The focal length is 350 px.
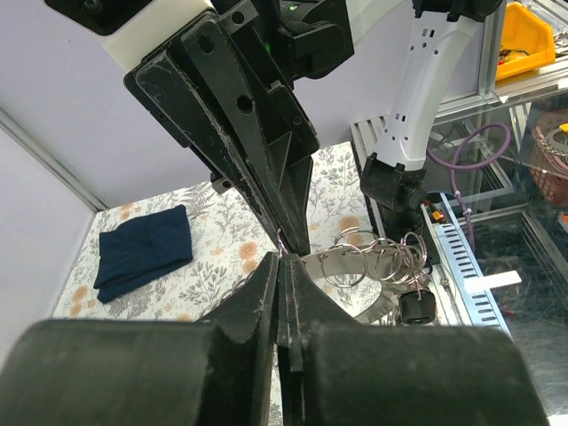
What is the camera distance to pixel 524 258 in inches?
19.76

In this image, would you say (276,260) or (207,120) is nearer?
(276,260)

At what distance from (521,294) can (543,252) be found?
8.0 cm

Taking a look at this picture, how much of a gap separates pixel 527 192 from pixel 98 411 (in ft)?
2.26

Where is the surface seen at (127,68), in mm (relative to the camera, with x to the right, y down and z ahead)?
(-83, -78, 179)

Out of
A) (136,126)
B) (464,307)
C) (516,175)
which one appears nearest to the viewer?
(464,307)

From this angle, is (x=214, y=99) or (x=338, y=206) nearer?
(x=214, y=99)

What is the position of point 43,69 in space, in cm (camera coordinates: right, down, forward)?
(-49.4, -30.2, 69.7)

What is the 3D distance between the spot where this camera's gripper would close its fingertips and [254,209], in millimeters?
33

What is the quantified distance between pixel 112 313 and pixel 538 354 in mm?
724

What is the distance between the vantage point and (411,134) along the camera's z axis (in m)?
0.47

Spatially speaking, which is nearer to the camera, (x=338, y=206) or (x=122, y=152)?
(x=338, y=206)

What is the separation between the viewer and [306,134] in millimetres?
217

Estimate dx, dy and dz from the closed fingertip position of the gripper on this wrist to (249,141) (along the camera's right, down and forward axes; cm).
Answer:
(-1.4, -5.6, 2.1)

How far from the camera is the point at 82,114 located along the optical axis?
0.77m

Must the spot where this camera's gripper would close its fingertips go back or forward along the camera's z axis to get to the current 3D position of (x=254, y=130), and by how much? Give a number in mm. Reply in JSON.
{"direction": "forward", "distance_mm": 21}

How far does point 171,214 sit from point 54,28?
0.41 m

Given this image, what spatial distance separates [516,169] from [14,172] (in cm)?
103.5

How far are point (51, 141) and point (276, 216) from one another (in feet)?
2.89

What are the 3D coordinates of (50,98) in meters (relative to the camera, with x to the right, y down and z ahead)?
(-0.513, -0.260, 0.742)

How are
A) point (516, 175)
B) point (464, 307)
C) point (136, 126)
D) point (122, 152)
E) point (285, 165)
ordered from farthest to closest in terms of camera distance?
point (122, 152) → point (136, 126) → point (516, 175) → point (464, 307) → point (285, 165)

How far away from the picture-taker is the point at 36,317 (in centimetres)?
73.9

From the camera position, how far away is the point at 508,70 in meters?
0.74

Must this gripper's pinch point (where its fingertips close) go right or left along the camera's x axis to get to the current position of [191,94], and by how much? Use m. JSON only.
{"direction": "left", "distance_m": 0.043}

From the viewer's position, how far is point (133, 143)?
83.8 centimetres

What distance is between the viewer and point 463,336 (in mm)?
33

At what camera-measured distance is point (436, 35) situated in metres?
0.41
